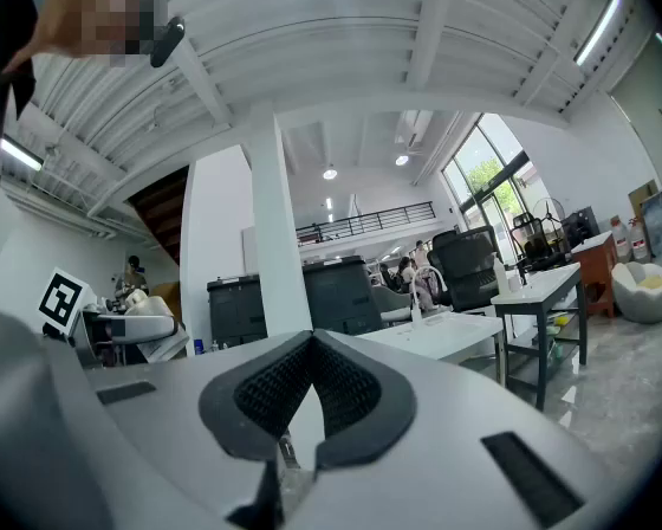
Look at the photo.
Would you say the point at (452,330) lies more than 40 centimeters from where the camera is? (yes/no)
Yes.
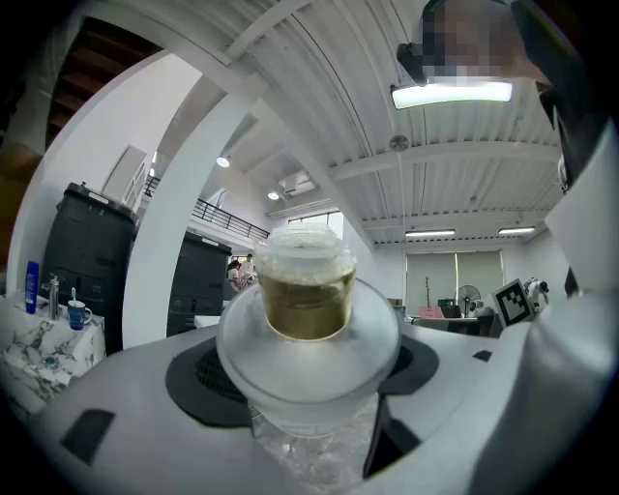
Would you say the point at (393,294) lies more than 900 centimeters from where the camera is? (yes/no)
No.
